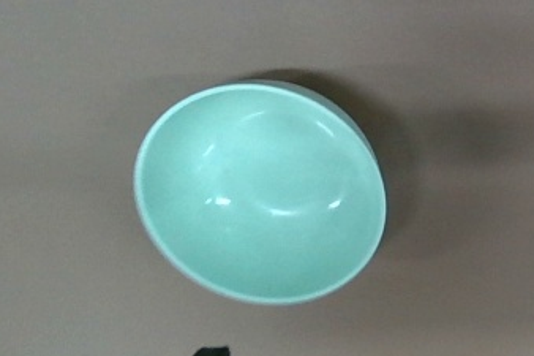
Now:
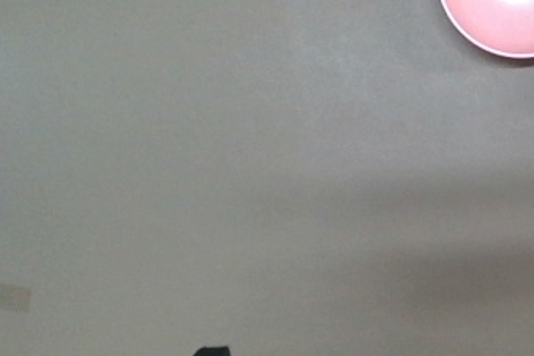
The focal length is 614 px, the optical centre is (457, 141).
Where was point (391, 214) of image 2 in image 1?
[371, 30]
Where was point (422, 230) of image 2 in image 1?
[421, 56]
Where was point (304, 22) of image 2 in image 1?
out of view
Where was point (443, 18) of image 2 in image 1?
out of view
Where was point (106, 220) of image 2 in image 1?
out of view
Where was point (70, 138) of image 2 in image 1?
out of view
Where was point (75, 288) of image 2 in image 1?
out of view
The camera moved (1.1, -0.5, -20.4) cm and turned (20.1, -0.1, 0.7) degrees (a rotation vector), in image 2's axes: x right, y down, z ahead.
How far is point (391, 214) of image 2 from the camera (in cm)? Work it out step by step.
In image 1: (371, 30)
Lens distortion: small
Corrected for the turn = (371, 30) rotated by (-20.1, 0.1, -0.7) degrees = (372, 249)
Disparity in y = 249 - 214 = 35 px
Pixels from centre = 249 - 141 = 108 px
Depth = (focal length * move down - pixels from centre * move ahead) / disparity = (614 * (-0.5) - 108 * (-20.4)) / 35 = (-307 - (-2203.2)) / 35 = 1896.2 / 35 = 54.2 cm
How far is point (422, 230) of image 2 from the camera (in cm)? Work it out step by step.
In image 1: (421, 56)
Lens distortion: small
Corrected for the turn = (421, 56) rotated by (-20.1, 0.1, -0.7) degrees = (422, 274)
Disparity in y = 274 - 230 = 44 px
Pixels from centre = 274 - 141 = 133 px
Depth = (focal length * move down - pixels from centre * move ahead) / disparity = (614 * (-0.5) - 133 * (-20.4)) / 44 = (-307 - (-2713.2)) / 44 = 2406.2 / 44 = 54.7 cm
